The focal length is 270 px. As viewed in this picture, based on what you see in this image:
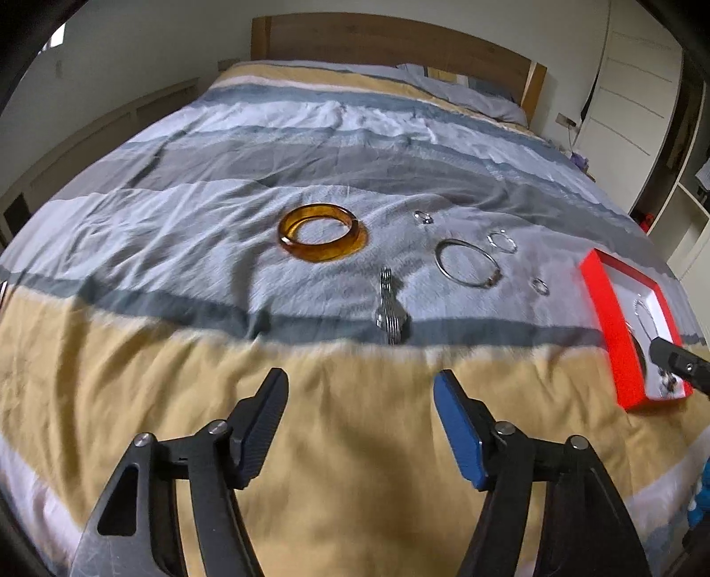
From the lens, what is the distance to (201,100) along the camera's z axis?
2.333ft

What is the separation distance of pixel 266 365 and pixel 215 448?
9.9 cm

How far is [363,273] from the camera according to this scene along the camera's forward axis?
0.222 meters

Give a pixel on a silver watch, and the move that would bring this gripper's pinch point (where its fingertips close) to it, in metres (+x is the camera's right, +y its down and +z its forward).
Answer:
[389, 309], offset (0.022, -0.030, 0.074)

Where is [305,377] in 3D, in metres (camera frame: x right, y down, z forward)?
(-0.033, 0.046, 0.159)

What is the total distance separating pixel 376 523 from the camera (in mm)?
103

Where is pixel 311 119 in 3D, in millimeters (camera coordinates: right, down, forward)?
(-110, -409, 506)

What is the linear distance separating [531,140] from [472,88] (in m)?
0.598

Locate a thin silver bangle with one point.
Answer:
[466,263]

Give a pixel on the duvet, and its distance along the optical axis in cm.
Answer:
(222, 222), 23.5 cm

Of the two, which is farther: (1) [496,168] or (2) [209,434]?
(1) [496,168]

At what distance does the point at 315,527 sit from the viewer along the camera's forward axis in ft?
0.329

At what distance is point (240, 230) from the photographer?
0.231m

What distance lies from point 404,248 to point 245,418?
0.677 ft

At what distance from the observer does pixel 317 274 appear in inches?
8.50

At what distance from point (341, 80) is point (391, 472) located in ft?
4.479

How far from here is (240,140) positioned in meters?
0.393

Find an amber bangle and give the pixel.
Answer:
(321, 231)

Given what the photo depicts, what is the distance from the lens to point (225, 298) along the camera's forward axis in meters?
0.185

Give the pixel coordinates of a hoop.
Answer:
[502,242]

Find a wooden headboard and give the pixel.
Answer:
(390, 40)

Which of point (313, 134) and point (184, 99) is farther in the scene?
point (184, 99)
